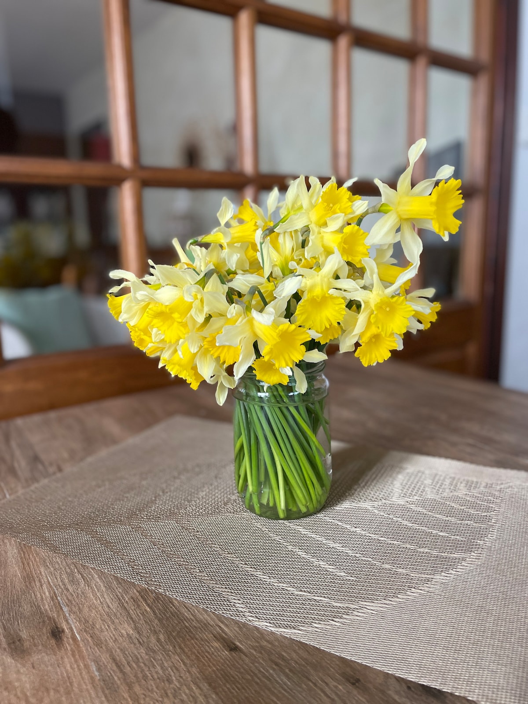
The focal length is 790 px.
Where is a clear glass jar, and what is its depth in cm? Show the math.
Location: (282, 445)
Endpoints: (282, 518), (289, 377)
Size in the image = √((289 - 282)² + (518 - 377)²) = 141 px
Actual size ≈ 12.1 cm
Depth = focal length · actual size / size in the image = 790 · 12.1 / 141 = 67.8 cm
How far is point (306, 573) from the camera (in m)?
0.629
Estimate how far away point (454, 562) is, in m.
0.634
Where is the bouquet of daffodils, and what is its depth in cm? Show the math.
Location: (288, 317)
Endpoints: (235, 480), (424, 139)
Size in the image = √((424 - 235)² + (480 - 139)²) = 390 px
Actual size ≈ 31.0 cm
Depth = focal length · actual size / size in the image = 790 · 31.0 / 390 = 62.8 cm
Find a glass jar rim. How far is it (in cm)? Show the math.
Location: (302, 365)
Endpoints: (241, 377), (324, 368)
Size in the image = √((324 - 241)² + (377 - 368)²) = 83 px
Actual size ≈ 7.0 cm
Depth = focal length · actual size / size in the image = 790 · 7.0 / 83 = 66.6 cm
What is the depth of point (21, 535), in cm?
69.3
